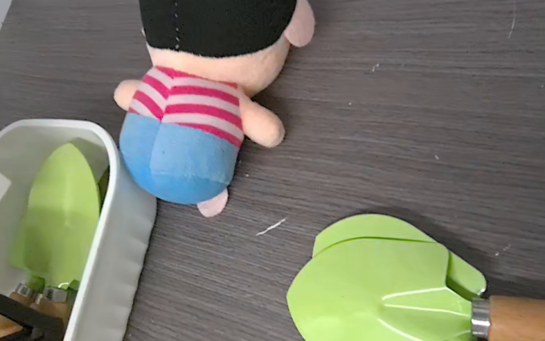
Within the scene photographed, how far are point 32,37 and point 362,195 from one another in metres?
0.442

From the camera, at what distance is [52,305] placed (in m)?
0.347

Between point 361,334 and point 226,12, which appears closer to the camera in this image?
point 361,334

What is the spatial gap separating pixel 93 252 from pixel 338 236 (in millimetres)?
156

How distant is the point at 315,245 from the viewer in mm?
295

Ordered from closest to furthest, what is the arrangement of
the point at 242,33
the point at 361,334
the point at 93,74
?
the point at 361,334
the point at 242,33
the point at 93,74

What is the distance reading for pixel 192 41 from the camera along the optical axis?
0.306 meters

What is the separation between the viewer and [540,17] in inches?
11.67

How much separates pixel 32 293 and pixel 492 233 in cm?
34.7

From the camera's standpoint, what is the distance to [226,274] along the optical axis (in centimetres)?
32.3

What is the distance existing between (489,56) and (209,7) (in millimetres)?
176

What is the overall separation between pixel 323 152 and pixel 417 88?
0.071 meters

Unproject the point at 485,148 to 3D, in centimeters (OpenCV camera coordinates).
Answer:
(12.4, -1.0, 28.0)

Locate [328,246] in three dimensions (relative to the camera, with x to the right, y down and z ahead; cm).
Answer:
(3.4, 4.6, 29.1)

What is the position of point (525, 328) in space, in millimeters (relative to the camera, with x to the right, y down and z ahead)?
(118, 70, 217)

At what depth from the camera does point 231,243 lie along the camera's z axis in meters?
0.331

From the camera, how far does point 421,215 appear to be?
0.923ft

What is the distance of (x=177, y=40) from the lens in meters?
0.309

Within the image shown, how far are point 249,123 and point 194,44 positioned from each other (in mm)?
58

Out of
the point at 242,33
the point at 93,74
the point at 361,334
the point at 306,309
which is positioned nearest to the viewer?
the point at 361,334

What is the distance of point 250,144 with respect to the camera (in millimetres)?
354

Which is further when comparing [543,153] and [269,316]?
[269,316]
